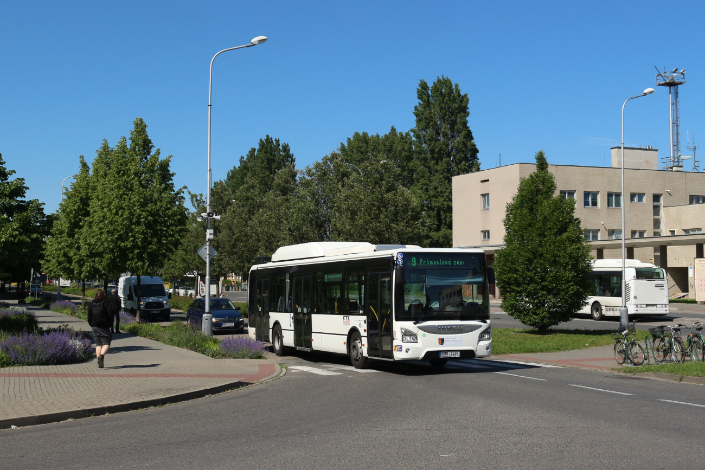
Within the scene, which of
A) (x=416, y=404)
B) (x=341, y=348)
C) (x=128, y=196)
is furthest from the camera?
(x=128, y=196)

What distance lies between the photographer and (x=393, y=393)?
12.3 metres

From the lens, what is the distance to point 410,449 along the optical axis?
25.2 ft

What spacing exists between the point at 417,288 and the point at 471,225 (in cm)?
5164

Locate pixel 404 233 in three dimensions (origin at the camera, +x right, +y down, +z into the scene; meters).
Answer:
(2.77, -0.09, 36.44)

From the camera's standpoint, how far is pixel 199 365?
54.2 feet

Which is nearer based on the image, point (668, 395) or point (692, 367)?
point (668, 395)

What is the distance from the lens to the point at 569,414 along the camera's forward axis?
9.84 meters

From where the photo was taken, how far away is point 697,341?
1675 centimetres

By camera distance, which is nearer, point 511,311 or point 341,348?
point 341,348

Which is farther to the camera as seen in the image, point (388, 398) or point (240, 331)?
point (240, 331)

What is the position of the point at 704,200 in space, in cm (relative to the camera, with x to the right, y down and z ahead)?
(3537, -349, 6925)

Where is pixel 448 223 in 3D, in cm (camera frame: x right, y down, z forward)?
(1060, -131, 7581)

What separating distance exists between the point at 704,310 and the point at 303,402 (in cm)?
3925

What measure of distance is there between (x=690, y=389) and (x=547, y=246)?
12.5 m

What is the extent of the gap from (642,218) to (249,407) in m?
60.6

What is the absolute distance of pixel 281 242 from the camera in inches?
1816

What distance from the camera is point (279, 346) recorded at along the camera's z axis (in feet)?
68.3

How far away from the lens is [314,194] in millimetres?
43188

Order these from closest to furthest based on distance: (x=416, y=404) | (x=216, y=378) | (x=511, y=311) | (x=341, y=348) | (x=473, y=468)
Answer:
1. (x=473, y=468)
2. (x=416, y=404)
3. (x=216, y=378)
4. (x=341, y=348)
5. (x=511, y=311)

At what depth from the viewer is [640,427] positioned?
29.0ft

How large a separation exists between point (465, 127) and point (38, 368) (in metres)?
63.2

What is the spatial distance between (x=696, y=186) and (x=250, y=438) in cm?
6946
